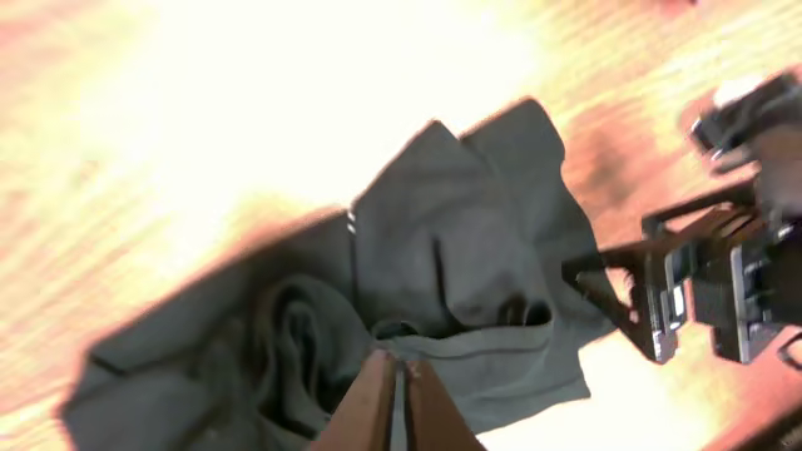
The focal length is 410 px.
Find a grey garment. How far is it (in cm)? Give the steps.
Pixel: (432, 286)
Opposite edges: (64, 410), (591, 232)
Span in the image = √((591 - 64)² + (410 - 232)²) = 556 px
Actual span ≈ 41.0 cm
Depth = focal length · actual span / span in the image = 410 · 41.0 / 556 = 30.2 cm
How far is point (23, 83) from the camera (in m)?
0.253
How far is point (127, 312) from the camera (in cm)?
27.7
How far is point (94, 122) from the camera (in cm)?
26.2
